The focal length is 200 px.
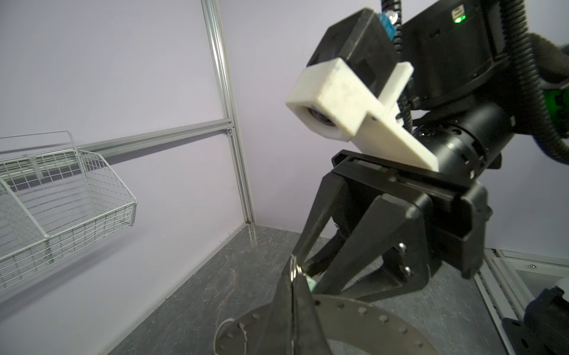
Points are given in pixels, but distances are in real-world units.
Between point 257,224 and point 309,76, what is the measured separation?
2.714ft

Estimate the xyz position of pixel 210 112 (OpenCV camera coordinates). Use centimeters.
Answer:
(-26.3, -20.0, 68.1)

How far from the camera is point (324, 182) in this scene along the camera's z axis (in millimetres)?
151

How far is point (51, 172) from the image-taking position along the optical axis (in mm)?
352

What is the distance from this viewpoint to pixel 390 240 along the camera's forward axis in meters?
0.10

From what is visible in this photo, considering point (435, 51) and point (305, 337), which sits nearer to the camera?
point (305, 337)

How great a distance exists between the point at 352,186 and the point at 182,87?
24.33 inches

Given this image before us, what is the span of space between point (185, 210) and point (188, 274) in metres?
0.18

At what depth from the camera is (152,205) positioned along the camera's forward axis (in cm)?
53.1

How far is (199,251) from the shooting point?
662 millimetres

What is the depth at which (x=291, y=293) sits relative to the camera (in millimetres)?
81

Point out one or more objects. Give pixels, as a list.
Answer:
- pale tag [309,281]

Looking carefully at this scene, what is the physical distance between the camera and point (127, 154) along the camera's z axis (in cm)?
47.4

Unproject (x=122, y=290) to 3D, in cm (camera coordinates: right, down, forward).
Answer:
(-39.2, 25.7, 47.3)

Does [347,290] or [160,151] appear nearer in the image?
[347,290]

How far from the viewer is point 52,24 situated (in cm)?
35.4

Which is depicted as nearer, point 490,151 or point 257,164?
point 490,151

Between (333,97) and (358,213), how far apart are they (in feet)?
0.31
